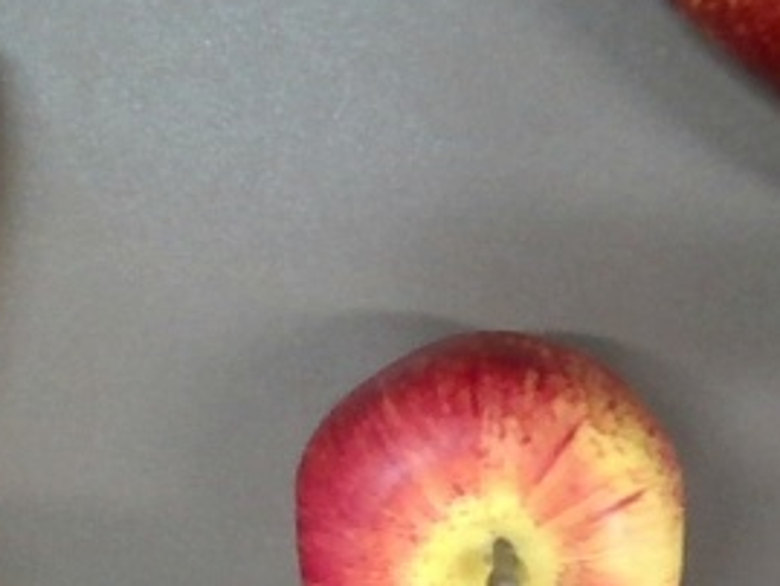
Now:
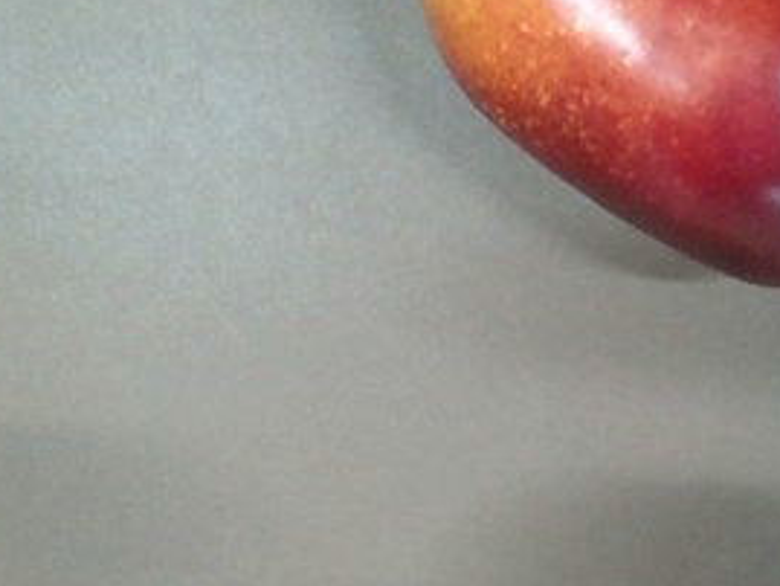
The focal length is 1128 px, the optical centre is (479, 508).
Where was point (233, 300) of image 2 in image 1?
[339, 216]
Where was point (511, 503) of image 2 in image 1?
hidden
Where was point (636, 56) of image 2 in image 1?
out of view
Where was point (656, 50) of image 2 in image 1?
out of view
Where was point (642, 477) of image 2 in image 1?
out of view
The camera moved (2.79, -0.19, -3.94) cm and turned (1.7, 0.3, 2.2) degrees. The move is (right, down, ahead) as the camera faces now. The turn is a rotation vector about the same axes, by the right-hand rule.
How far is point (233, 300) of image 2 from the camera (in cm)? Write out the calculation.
Same point in image 1: (339, 216)
Lens distortion: small
With the camera's turn undone = (339, 216) rotated by (-1.7, -0.3, -2.2) degrees = (324, 257)
Shift in x = 324 - 233 = 91 px
Pixels from centre = 324 - 479 = -155 px
Depth = (focal length × move right - pixels from centre × move ahead) / shift = (1128 × 2.79 - (-155) × (-3.94)) / 91 = (3147.12 - 610.7) / 91 = 2536.42 / 91 = 27.9 cm
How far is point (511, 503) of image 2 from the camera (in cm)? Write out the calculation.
Same point in image 1: hidden, so can't triangulate
Estimated depth ≈ 28.8 cm
